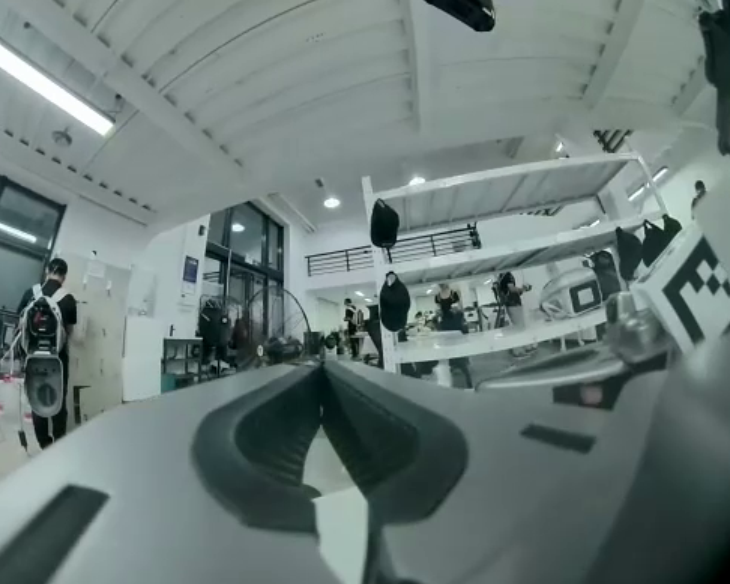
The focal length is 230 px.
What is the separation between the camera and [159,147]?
52.49 inches

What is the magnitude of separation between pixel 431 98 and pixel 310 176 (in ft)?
4.34

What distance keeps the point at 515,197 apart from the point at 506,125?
3.229 feet

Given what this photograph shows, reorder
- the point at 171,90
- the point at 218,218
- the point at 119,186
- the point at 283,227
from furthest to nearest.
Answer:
1. the point at 283,227
2. the point at 218,218
3. the point at 119,186
4. the point at 171,90

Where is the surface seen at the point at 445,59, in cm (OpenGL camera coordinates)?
(69.6, 165.5, -114.5)

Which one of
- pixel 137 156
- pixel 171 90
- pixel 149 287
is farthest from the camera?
pixel 149 287

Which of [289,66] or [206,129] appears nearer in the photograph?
[289,66]

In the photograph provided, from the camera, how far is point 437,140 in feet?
5.78

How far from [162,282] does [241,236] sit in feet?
8.94

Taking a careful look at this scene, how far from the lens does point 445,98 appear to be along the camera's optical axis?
1514 millimetres

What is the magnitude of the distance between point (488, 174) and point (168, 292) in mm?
4001

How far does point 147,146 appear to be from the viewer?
1.26 meters

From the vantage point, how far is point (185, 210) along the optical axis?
2216 millimetres

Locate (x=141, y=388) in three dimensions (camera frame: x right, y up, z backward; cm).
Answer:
(-250.4, -127.2, -182.1)

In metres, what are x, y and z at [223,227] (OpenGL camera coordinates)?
(-3.194, 1.415, -4.319)

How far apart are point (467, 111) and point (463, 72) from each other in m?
0.44

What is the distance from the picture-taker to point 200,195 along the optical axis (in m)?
2.10

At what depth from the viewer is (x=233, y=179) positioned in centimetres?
184.8

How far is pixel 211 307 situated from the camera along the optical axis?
130.80 inches

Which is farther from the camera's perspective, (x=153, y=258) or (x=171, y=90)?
(x=153, y=258)

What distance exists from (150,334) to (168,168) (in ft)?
6.64

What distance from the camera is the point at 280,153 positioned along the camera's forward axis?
74.09 inches

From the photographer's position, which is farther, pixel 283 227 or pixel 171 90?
pixel 283 227
